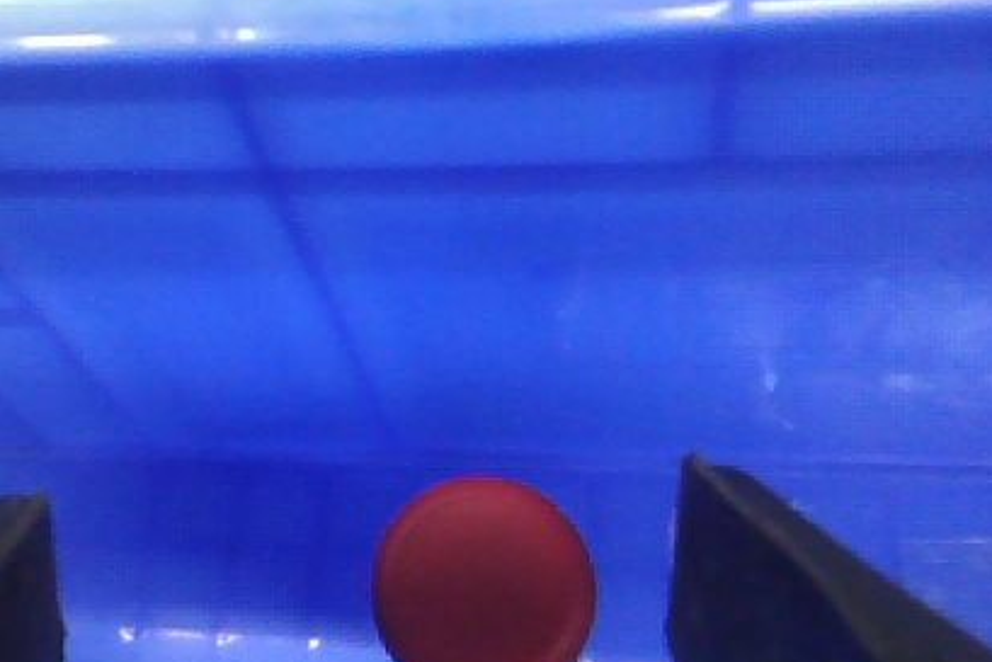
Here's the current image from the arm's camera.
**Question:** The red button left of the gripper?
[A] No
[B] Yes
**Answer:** A

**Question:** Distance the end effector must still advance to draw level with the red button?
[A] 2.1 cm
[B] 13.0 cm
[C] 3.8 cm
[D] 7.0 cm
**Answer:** D

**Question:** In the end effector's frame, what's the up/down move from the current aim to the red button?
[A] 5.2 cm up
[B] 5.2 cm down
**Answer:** B

